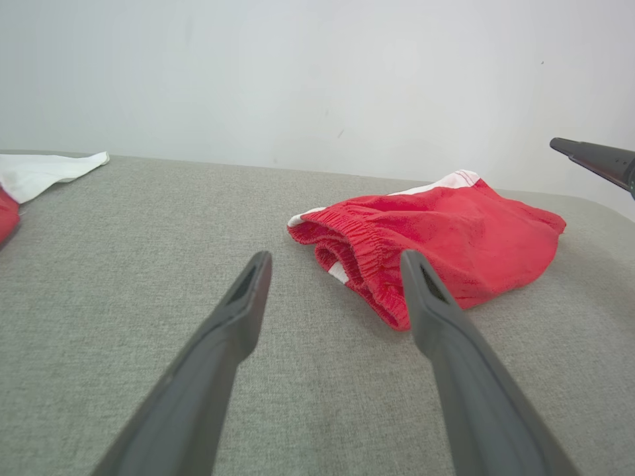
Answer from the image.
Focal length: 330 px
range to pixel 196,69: 523 millimeters
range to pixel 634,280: 318 millimeters
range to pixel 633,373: 215 millimeters
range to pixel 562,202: 506 millimeters
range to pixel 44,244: 225 millimeters
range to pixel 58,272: 206 millimeters
